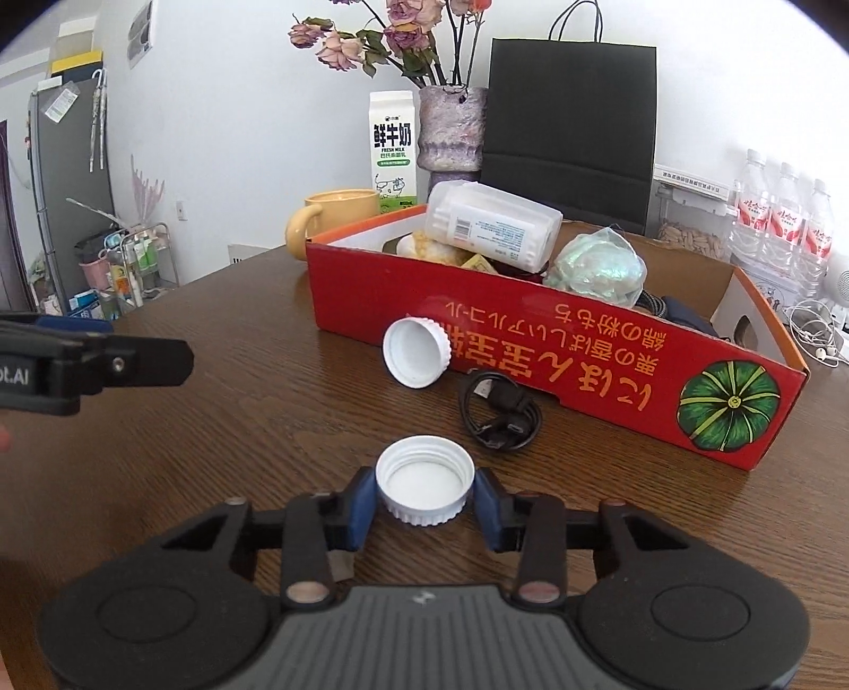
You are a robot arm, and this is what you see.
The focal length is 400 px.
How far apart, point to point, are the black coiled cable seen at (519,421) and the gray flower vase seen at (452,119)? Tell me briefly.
Roughly 52.5 cm in a straight line.

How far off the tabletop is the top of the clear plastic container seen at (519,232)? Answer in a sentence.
Its top is 10.5 cm up.

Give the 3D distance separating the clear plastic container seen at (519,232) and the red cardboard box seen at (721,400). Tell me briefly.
Close to 15.4 cm.

